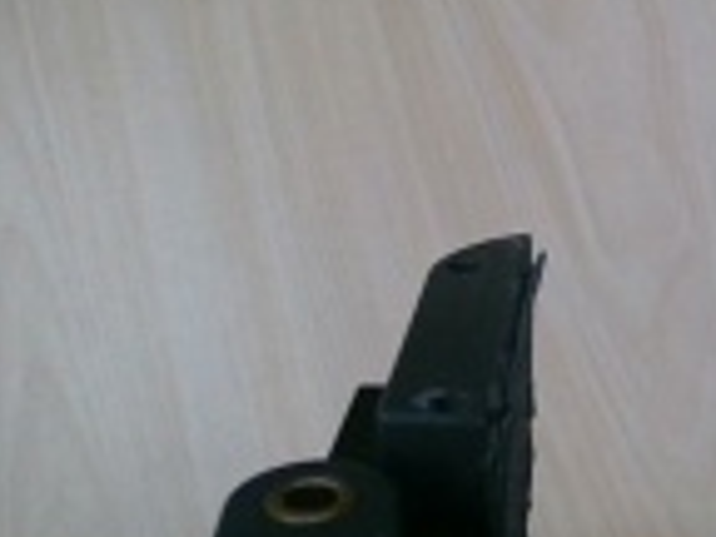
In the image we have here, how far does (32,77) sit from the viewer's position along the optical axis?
13.85 inches

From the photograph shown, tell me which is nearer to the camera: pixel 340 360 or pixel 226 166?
pixel 340 360

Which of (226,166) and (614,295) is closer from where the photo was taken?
(614,295)

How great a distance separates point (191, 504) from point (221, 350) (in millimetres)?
42

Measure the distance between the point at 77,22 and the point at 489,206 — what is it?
0.144 metres

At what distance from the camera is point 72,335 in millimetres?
323

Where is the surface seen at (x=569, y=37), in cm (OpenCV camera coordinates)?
(6.4, -7.0, 32.1)

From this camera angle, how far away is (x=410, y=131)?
1.054 ft

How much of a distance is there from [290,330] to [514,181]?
0.248ft

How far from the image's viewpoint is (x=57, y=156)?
0.341 m

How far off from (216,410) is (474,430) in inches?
9.46

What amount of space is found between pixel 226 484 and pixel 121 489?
1.11 inches

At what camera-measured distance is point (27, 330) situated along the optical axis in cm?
32.6

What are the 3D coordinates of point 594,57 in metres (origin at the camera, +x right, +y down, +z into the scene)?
(0.071, -0.064, 0.317)

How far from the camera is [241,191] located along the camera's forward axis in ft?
1.069

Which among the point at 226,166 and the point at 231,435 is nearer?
the point at 231,435

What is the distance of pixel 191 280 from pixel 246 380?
34 millimetres

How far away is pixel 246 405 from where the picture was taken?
30.6cm

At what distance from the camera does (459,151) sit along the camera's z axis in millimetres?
316

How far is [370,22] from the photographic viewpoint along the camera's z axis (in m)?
0.335

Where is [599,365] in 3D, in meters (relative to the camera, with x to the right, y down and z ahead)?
(0.066, 0.026, 0.289)
